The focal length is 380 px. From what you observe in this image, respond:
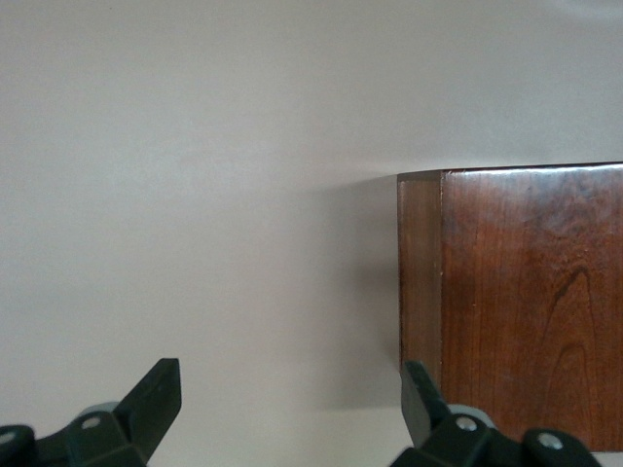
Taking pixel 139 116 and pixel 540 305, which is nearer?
pixel 540 305

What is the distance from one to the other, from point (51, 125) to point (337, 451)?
0.737 meters

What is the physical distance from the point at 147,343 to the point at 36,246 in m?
0.244

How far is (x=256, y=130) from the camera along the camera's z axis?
23.63 inches

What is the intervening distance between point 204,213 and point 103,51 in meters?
0.294

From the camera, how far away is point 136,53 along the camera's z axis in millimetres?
582

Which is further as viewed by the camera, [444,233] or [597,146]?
[597,146]

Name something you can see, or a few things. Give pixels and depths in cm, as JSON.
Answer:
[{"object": "box", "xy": [526, 301], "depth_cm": 42.0}]

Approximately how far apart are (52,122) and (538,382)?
0.781 metres

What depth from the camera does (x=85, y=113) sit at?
594 millimetres

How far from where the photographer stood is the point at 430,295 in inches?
18.09

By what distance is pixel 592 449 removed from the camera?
44.7 centimetres

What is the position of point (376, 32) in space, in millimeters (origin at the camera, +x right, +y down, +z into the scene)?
(96, -318, 581)

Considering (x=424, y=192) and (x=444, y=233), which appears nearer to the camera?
(x=444, y=233)

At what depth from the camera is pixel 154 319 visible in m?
0.642

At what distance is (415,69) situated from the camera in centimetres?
58.9

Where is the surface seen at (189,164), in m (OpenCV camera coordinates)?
(-0.202, -0.117, 0.607)

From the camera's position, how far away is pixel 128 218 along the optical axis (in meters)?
0.618
